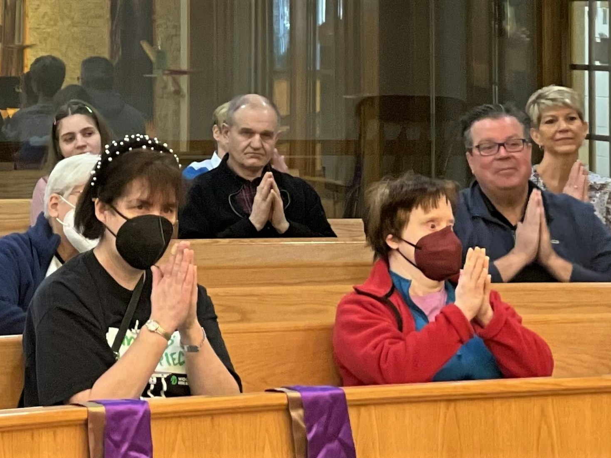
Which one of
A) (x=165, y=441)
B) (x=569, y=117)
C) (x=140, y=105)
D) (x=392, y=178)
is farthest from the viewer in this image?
(x=140, y=105)

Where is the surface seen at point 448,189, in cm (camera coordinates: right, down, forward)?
(34, -9, 492)

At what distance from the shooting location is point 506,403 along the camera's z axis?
12.8 ft

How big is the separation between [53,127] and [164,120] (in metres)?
4.87

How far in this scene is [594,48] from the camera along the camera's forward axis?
12.6 m

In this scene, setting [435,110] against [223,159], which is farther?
[435,110]

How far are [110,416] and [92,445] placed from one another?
58 millimetres

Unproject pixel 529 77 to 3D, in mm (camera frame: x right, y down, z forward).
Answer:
(1459, -986, 13322)

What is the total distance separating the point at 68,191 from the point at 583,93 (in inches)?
306

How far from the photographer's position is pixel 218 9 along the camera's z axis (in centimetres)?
1327

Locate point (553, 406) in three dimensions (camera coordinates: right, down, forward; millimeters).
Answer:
(478, 343, 3952)

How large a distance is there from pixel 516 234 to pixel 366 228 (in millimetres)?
1471

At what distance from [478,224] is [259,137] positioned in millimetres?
2156

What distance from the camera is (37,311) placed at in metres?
4.13

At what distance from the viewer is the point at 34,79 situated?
12597 millimetres

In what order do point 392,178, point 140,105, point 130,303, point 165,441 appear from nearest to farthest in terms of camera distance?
point 165,441
point 130,303
point 392,178
point 140,105

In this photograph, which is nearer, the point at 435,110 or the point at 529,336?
the point at 529,336

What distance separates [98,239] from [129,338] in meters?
0.57

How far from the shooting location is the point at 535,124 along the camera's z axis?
816 cm

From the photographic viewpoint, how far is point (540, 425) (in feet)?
12.9

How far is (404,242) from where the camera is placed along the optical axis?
15.9ft

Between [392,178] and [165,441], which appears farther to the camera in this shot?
[392,178]

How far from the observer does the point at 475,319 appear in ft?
15.2
